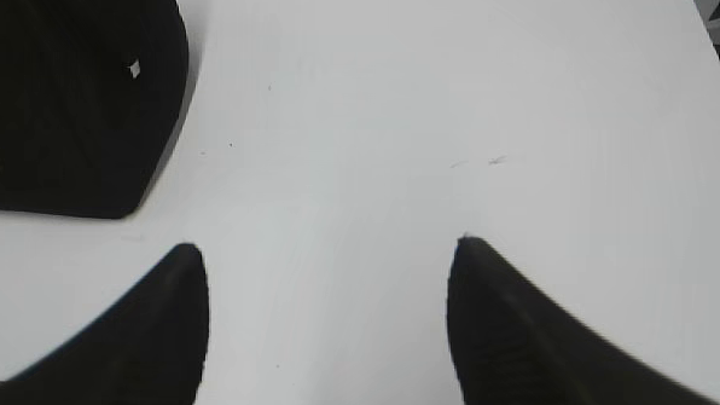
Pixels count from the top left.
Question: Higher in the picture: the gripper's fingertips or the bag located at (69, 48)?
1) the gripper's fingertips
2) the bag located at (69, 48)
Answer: 2

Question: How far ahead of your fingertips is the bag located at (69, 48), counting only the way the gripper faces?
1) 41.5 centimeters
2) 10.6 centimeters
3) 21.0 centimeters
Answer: 3

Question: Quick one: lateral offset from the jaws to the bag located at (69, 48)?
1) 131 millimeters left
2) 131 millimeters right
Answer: 1

